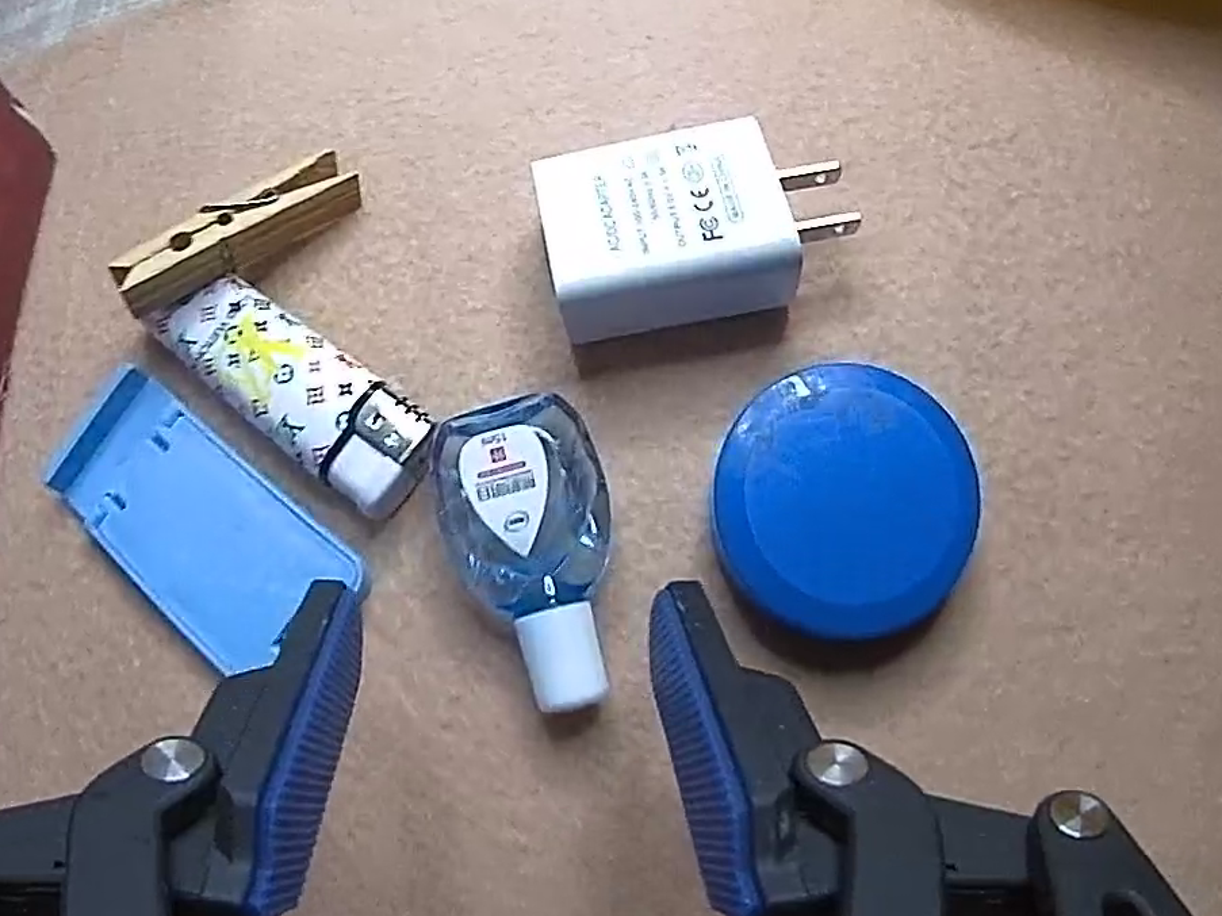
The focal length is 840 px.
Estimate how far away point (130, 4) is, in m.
0.250
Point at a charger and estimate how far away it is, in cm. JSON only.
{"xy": [659, 233], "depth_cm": 15.0}
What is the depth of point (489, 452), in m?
0.146
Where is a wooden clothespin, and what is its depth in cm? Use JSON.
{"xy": [223, 238], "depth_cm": 17.4}
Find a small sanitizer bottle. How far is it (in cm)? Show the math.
Location: (524, 501)
Endpoints: (496, 404), (573, 709)
Apparent size = √((573 − 496)² + (709 − 404)²) = 315 px
Real size ≈ 5.6 cm
Depth = focal length × real size ÷ apparent size = 840 × 5.6 ÷ 315 = 14.9 cm
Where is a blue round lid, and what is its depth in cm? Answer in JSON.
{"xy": [847, 476], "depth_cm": 13.6}
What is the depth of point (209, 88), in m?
0.221
